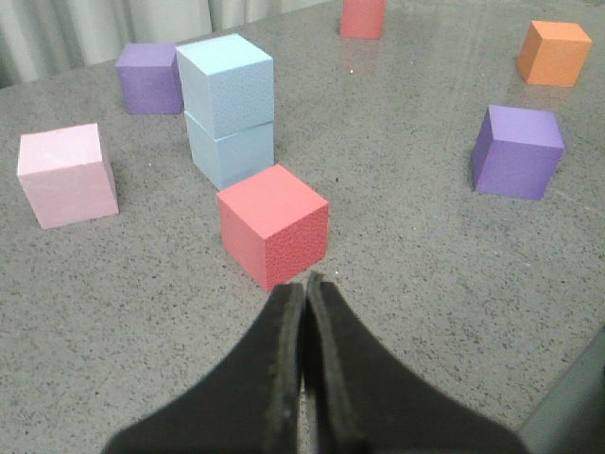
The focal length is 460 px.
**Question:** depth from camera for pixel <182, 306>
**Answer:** 0.342 m

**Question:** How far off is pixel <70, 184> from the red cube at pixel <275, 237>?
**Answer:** 0.184 m

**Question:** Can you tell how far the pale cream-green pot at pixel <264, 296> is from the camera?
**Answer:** I can't tell, because I don't see any pale cream-green pot.

